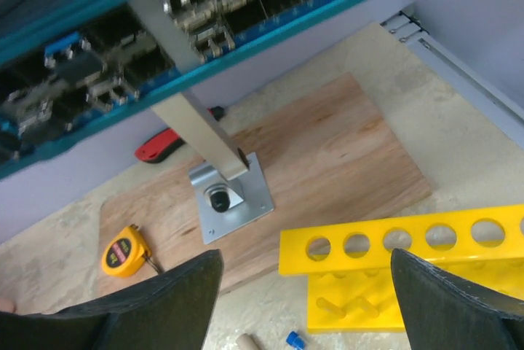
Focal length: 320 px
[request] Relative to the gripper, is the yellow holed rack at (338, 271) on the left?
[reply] No.
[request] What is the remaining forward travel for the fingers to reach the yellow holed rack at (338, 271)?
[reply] 5.2 centimetres or so.
